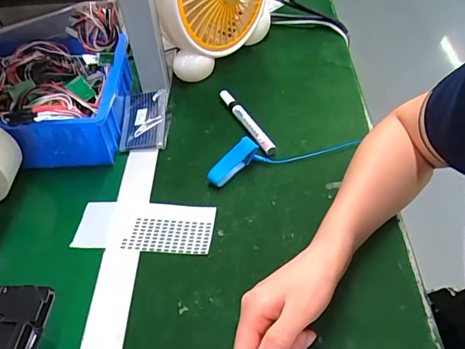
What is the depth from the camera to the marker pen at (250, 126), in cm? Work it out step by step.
Edges: (221, 90), (273, 153)
Actual span parallel to the image plane ≈ 11.8 cm
Apparent span = √((273 - 221)² + (153 - 90)²) = 82 px
Focal length ≈ 410 px
Distance from the camera = focal length × actual span / apparent span = 410 × 11.8 / 82 = 59.0 cm
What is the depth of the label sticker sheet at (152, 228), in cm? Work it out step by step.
Edges: (80, 223), (213, 231)
Actual span parallel to the image plane ≈ 15.8 cm
Apparent span = √((213 - 80)² + (231 - 223)²) = 133 px
Distance from the camera = focal length × actual span / apparent span = 410 × 15.8 / 133 = 48.7 cm
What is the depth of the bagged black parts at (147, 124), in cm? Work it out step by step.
Edges: (144, 92), (144, 149)
Actual span parallel to the image plane ≈ 8.3 cm
Apparent span = 149 - 92 = 57 px
Distance from the camera = focal length × actual span / apparent span = 410 × 8.3 / 57 = 59.7 cm
